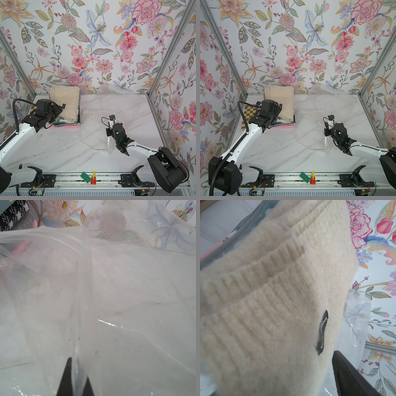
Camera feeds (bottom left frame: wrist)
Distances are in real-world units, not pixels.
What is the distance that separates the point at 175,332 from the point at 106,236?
13.31 inches

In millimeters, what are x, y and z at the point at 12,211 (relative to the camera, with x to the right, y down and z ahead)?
(-216, -204, 285)

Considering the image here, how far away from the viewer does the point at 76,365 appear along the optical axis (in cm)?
8.5

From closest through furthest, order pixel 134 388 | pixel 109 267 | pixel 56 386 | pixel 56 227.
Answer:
pixel 56 386
pixel 134 388
pixel 109 267
pixel 56 227

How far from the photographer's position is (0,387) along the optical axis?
159 millimetres

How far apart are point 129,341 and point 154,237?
0.369 metres

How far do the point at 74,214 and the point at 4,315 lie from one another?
39.3 cm

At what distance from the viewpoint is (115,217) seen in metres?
0.440

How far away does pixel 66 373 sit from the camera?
2.97 inches

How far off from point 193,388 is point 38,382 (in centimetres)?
21.6

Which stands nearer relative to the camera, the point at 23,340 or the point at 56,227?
the point at 23,340

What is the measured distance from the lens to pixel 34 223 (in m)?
0.386

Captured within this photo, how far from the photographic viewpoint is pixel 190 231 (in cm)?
44.6

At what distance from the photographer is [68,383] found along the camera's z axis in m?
0.069

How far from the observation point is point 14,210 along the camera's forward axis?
0.956ft

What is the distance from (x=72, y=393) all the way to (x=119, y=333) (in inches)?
7.20

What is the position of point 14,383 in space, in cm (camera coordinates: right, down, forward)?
(-11.6, 11.1, 16.5)

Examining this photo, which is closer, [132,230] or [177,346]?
[177,346]

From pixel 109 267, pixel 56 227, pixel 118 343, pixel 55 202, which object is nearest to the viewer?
pixel 118 343

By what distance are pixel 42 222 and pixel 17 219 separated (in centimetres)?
18.4

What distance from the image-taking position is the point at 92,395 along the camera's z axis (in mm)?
65

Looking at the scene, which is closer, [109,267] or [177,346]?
[177,346]

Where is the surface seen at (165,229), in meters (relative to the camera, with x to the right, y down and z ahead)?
(0.208, -0.204, 0.447)
